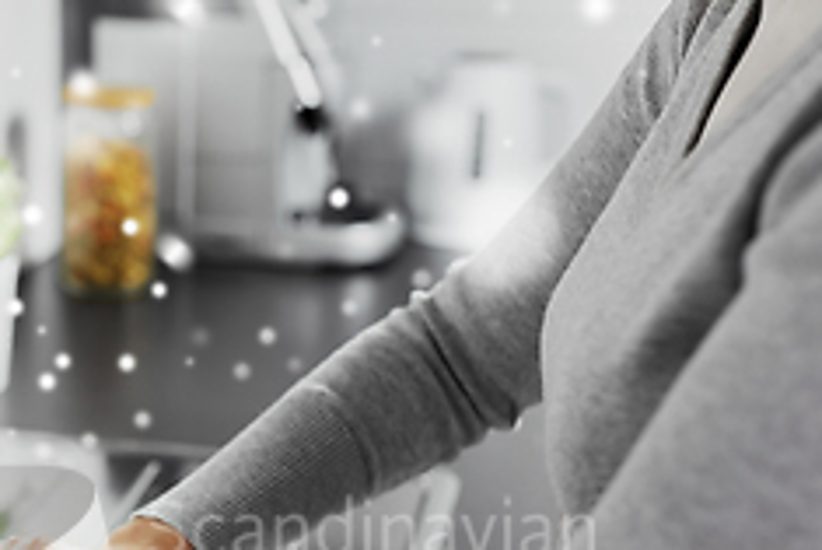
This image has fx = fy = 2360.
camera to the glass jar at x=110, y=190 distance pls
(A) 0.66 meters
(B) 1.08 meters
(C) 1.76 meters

C

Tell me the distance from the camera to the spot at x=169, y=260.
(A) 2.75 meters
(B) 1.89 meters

B

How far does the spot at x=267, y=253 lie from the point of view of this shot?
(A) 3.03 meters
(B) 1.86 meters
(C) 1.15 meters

B

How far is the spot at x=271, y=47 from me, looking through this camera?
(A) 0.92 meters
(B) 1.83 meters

B

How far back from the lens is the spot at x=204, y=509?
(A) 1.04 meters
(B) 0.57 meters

A

